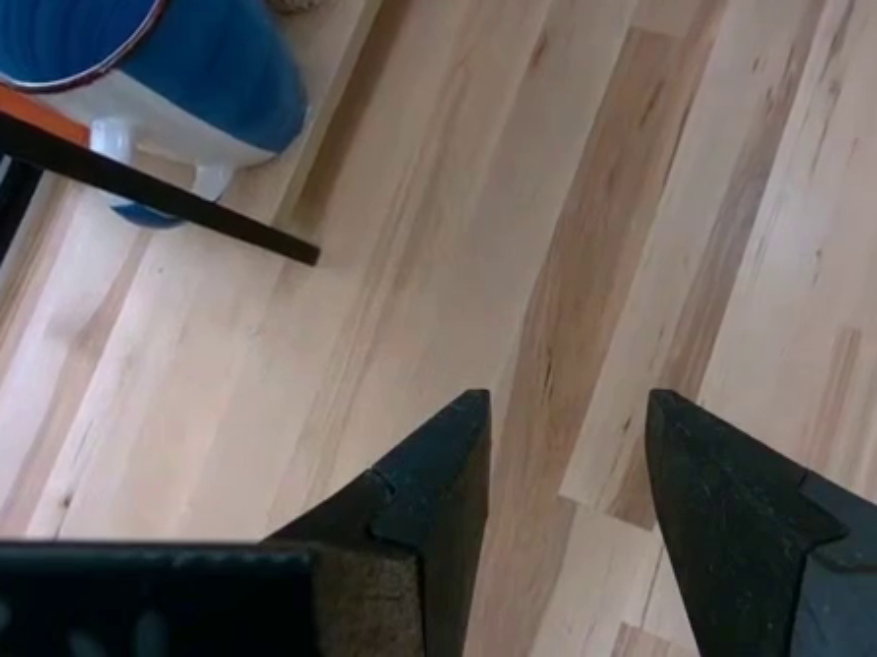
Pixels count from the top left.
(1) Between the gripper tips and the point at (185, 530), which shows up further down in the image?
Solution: the point at (185, 530)
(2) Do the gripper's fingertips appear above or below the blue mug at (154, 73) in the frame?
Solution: below
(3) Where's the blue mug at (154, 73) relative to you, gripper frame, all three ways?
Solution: 13.2 cm to the left / 5.7 cm up / 12.7 cm forward
